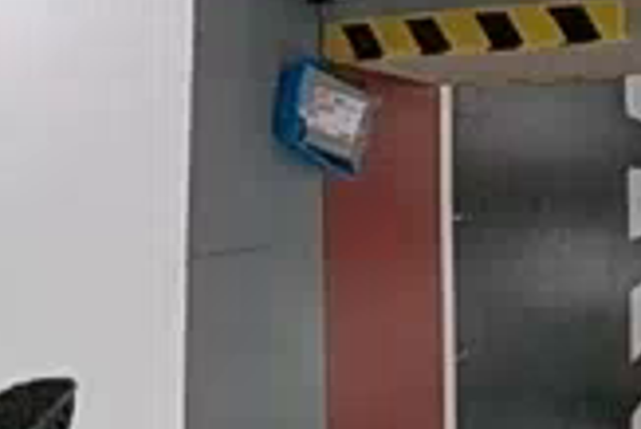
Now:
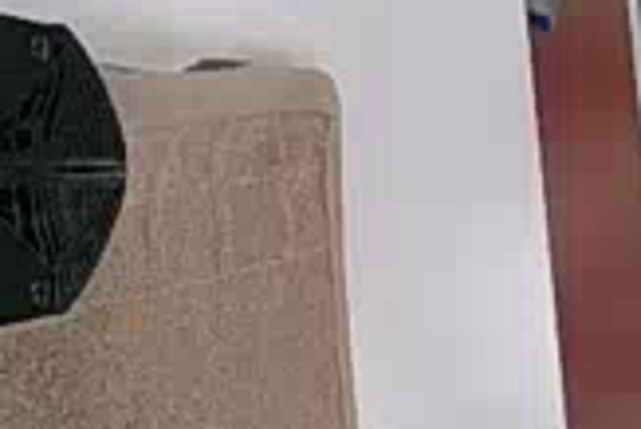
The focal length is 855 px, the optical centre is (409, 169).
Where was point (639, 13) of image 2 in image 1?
[450, 162]
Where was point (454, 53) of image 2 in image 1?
[90, 257]
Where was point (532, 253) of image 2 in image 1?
out of view
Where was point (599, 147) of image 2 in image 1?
[397, 288]
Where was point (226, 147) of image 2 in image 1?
out of view
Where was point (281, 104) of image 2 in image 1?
out of view
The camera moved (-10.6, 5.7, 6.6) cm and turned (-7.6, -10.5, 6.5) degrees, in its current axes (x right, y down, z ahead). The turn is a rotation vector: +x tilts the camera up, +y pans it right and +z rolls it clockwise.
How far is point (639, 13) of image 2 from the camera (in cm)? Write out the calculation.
Match in image 1: (450, 162)
Lens distortion: small
With the camera's turn undone = (450, 162) rotated by (7.6, 10.5, -6.5) degrees = (604, 32)
Parallax in x = 604 - 639 = -35 px
Pixels from centre = 604 - 409 = 195 px
Depth = (focal length * move right - pixels from centre * move ahead) / parallax = (855 * (-10.6) - 195 * 6.6) / (-35) = (-9063 - 1287) / (-35) = -10350 / (-35) = 295.7 cm
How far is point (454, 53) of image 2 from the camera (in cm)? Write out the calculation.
Match in image 1: (90, 257)
Lens distortion: small
With the camera's turn undone = (90, 257) rotated by (7.6, 10.5, -6.5) degrees = (265, 167)
Parallax in x = 265 - 454 = -189 px
Pixels from centre = 265 - 409 = -144 px
Depth = (focal length * move right - pixels from centre * move ahead) / parallax = (855 * (-10.6) - (-144) * 6.6) / (-189) = (-9063 - (-950.4)) / (-189) = -8112.6 / (-189) = 42.9 cm
